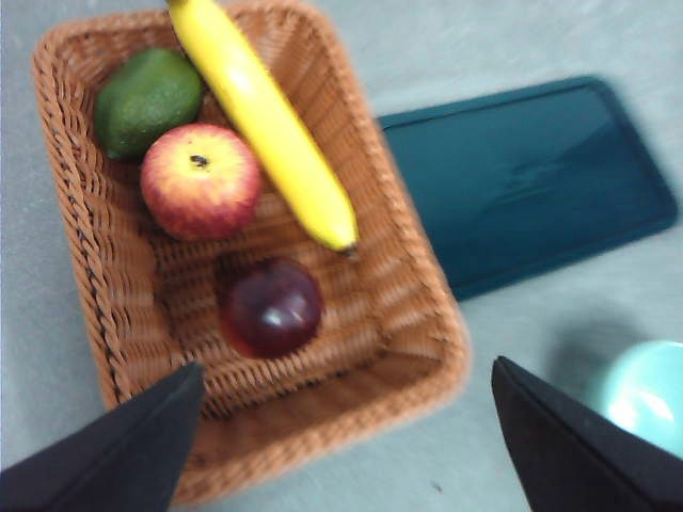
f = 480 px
hand-cam up/down offset from the gripper's centerline to the green avocado seen at [145, 98]: 5.8 centimeters up
the red-yellow apple seen at [201, 179] lateral side relative to the gripper: left
axial distance tip to the yellow banana seen at [268, 118]: 21.9 centimeters
the plum seen at [272, 307] distance from fingertips: 14.4 centimeters
offset from gripper axis to the yellow banana seen at [268, 118]: 5.3 centimeters to the left, then 4.5 centimeters up
